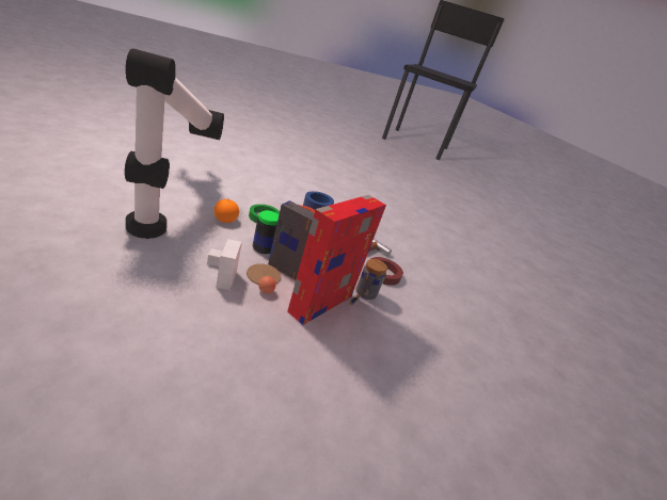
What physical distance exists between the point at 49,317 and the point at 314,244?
52.9 centimetres

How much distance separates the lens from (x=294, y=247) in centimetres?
101.2

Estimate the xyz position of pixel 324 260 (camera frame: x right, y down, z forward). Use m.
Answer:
(-0.018, 0.023, 0.824)

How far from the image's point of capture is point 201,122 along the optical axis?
3.504 ft

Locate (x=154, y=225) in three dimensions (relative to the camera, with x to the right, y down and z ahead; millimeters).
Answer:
(-472, -64, 1026)

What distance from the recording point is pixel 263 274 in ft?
3.371

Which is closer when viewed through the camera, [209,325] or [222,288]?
[209,325]

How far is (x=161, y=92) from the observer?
2.854 ft

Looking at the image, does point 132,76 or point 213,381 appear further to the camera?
point 132,76

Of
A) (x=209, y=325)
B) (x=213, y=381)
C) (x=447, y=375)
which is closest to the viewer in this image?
(x=213, y=381)

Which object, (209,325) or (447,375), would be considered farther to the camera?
(447,375)

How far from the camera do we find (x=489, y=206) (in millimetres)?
2019

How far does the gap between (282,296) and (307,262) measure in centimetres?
17.5

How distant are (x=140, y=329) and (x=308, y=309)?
1.149ft

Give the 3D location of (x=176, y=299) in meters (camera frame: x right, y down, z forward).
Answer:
(-0.352, 0.111, 0.875)

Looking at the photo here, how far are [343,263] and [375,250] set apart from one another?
16.74 inches

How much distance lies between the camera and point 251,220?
1.253 metres

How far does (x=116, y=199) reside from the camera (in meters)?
1.144

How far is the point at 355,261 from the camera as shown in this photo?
0.952 meters

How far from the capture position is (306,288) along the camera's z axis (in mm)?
872

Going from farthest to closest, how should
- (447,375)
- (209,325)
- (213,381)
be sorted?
(447,375) → (209,325) → (213,381)

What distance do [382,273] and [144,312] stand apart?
0.567 metres

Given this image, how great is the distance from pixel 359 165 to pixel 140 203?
1.229 metres
